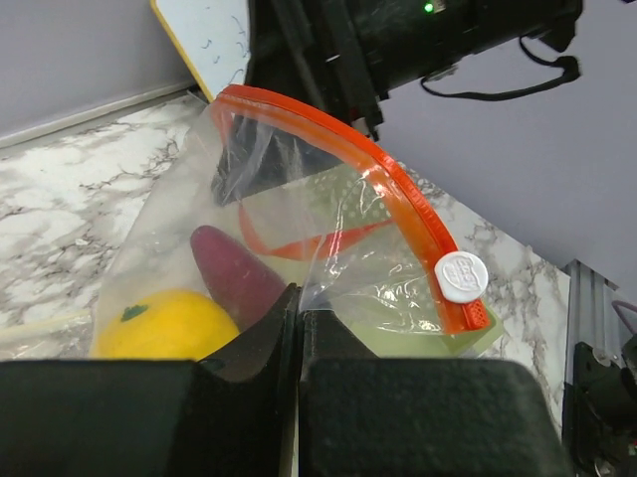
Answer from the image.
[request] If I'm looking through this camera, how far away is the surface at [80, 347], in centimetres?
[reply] 34
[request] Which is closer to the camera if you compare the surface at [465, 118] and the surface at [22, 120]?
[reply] surface at [22, 120]
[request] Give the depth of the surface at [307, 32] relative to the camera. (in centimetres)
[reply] 17
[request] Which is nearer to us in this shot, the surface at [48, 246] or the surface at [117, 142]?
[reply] surface at [48, 246]
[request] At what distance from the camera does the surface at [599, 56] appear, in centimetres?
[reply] 55
